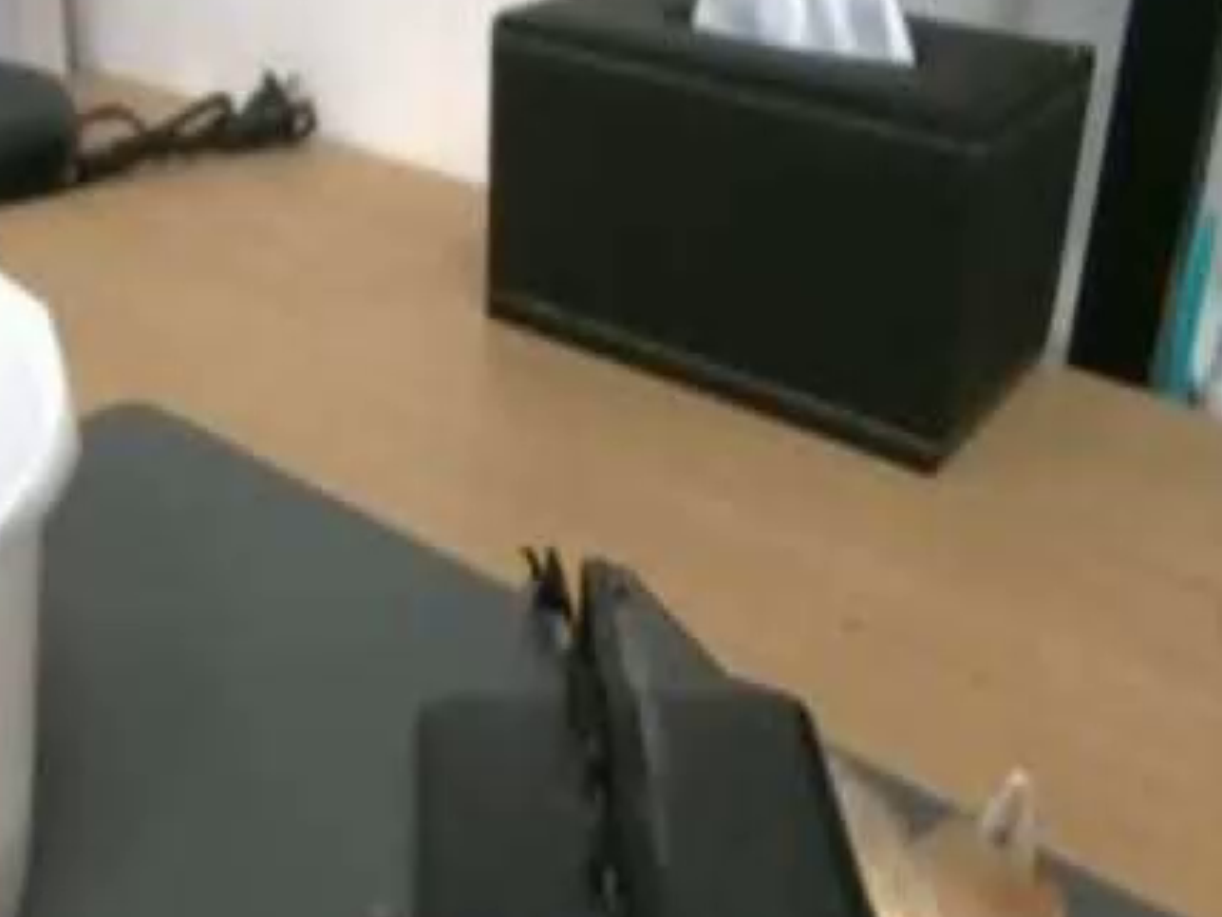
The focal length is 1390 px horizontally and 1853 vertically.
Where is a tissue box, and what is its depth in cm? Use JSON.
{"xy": [824, 237], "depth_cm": 48.9}
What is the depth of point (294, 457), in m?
0.502
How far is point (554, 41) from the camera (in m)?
0.534
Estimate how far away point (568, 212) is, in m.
0.553
